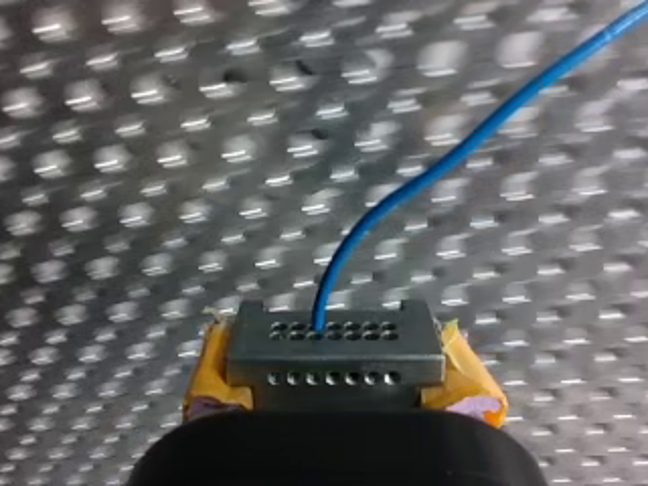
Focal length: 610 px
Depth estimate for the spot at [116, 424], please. around 259 millimetres
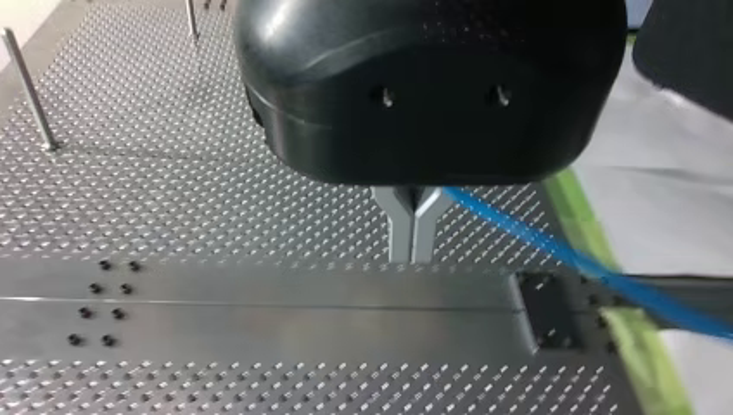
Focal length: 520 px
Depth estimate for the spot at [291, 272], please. around 575 millimetres
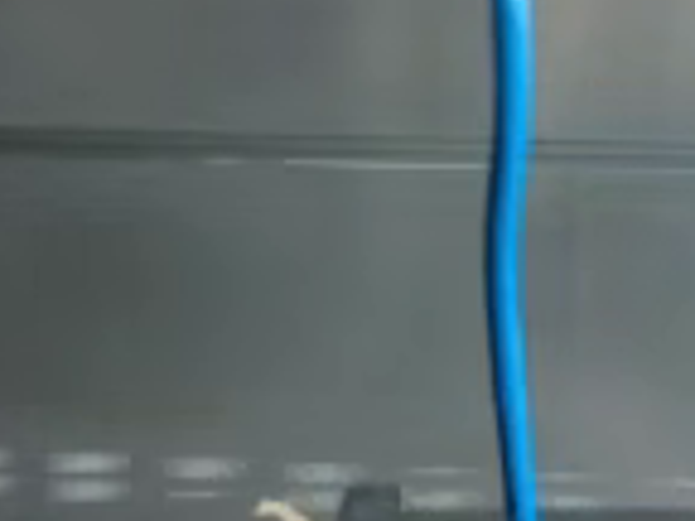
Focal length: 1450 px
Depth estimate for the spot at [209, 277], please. around 233 millimetres
